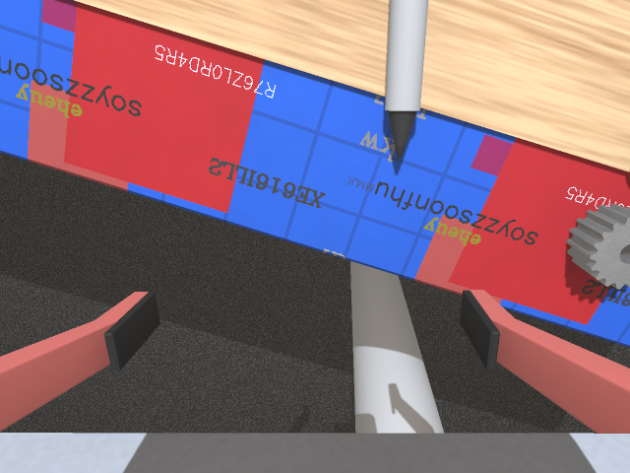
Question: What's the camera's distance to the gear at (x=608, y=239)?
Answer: Looks like 6.7 inches.

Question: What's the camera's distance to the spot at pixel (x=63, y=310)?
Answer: Looks like 40.3 inches.

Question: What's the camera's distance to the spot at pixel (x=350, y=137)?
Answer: Looks like 7.3 inches.

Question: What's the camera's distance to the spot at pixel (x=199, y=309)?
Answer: Looks like 39.2 inches.

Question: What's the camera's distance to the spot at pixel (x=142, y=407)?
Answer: Looks like 43.9 inches.

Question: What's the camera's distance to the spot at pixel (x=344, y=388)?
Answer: Looks like 41.3 inches.

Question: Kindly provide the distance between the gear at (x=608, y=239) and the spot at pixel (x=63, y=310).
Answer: Around 45.8 inches, point to point.

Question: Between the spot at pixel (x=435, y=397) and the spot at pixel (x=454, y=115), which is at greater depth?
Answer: Probably the spot at pixel (x=435, y=397).

